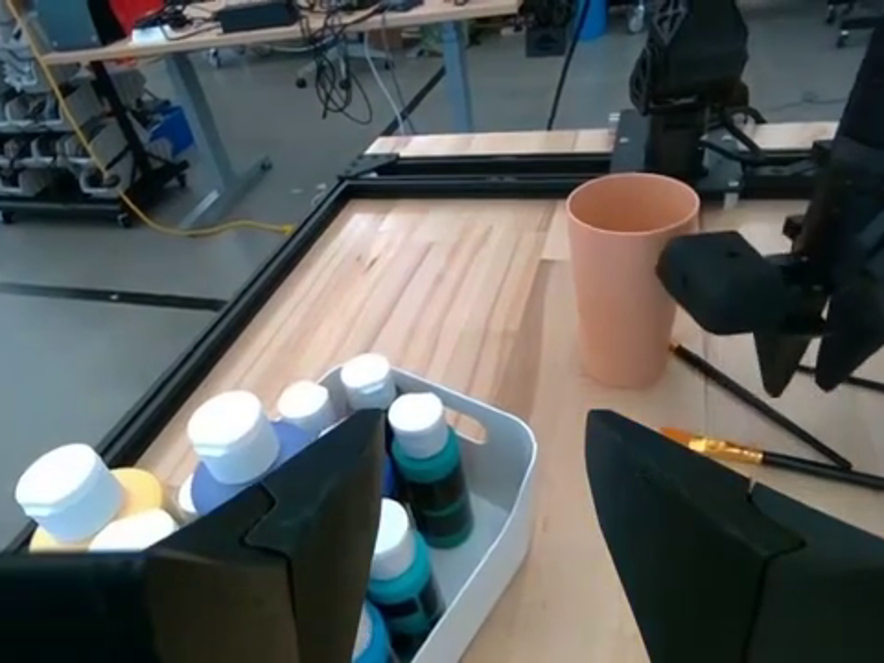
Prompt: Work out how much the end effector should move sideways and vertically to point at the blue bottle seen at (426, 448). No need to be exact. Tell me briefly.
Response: Move the gripper 1 cm to the left and 10 cm down.

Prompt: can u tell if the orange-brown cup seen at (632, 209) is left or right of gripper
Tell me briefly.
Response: It's right for the orange-brown cup seen at (632, 209).

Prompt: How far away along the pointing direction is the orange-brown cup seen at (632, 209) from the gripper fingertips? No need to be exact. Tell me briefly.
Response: Close to 29 cm.

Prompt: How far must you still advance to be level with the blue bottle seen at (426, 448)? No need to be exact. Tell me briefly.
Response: The blue bottle seen at (426, 448): 16 cm.

